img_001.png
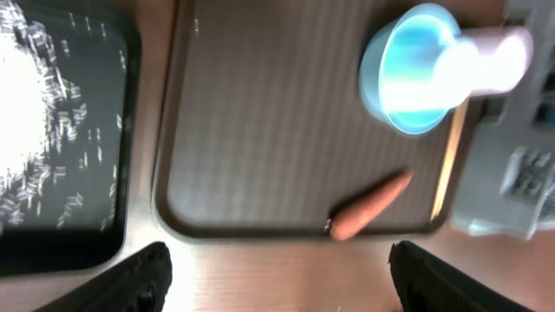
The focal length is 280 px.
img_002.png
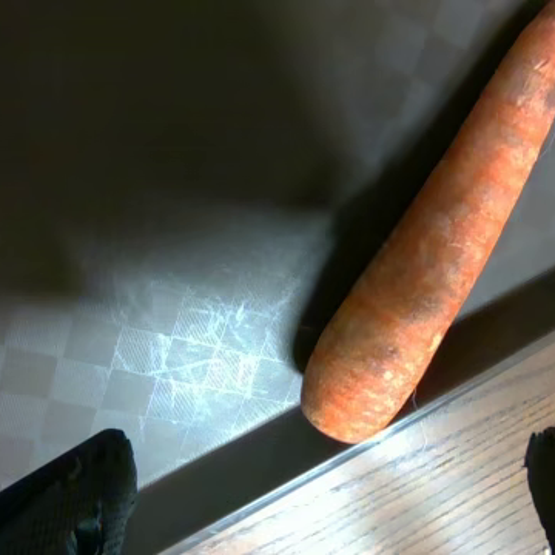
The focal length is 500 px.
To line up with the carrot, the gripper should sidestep right.
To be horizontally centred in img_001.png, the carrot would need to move left.
